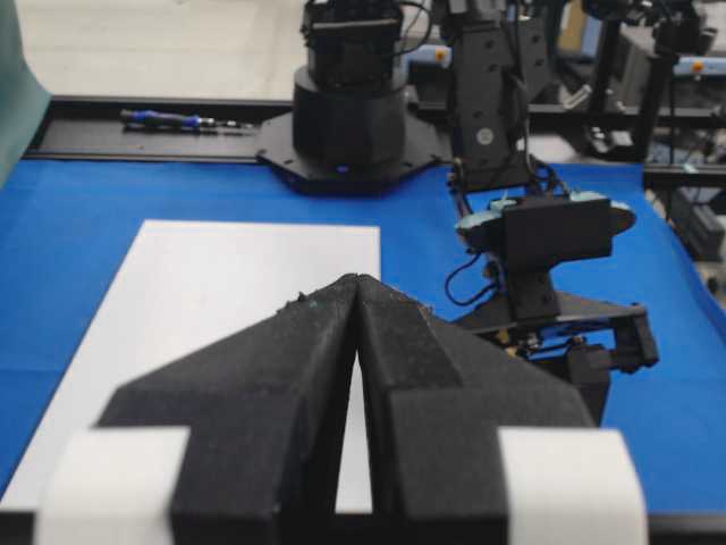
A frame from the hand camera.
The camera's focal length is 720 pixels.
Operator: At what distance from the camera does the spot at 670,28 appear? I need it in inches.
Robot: ~32.0 in
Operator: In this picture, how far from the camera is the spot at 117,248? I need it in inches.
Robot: ~25.8 in
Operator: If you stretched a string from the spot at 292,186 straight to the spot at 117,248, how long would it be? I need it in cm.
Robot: ~19.8 cm
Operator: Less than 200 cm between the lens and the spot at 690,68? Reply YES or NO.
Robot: NO
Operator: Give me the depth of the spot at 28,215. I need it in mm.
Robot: ~700 mm
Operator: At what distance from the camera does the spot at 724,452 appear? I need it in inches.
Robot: ~3.4 in
